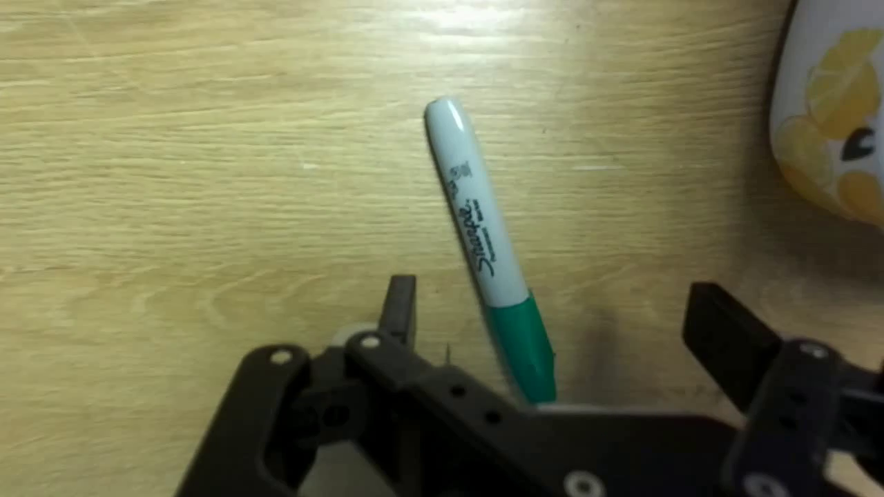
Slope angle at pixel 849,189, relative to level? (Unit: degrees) 89
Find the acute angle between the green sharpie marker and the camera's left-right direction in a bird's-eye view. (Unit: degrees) 69
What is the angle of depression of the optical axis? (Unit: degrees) 76
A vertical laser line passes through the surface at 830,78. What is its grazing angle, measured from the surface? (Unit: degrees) 2
